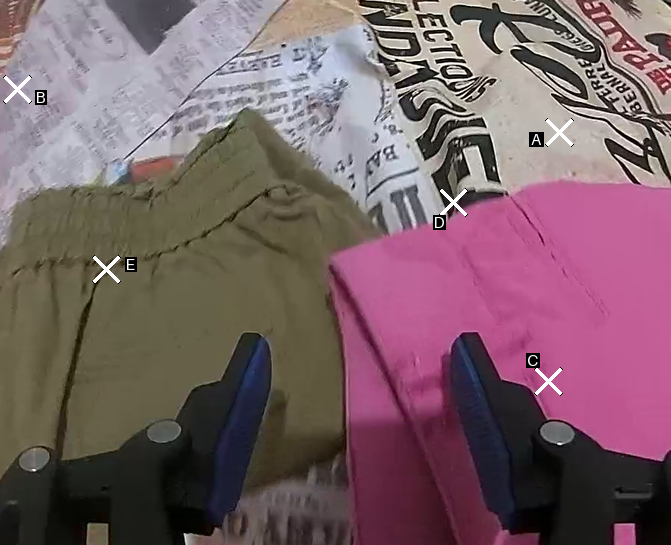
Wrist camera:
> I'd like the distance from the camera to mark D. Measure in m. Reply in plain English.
The depth is 0.194 m.
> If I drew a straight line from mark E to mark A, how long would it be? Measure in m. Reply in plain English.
They're about 0.258 m apart.
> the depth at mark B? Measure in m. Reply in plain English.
Depth: 0.287 m.
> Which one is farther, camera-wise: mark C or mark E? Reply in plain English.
It's mark E.
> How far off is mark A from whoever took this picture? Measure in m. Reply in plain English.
Maybe 0.218 m.
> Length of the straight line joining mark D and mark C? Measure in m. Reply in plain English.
I get 0.090 m.
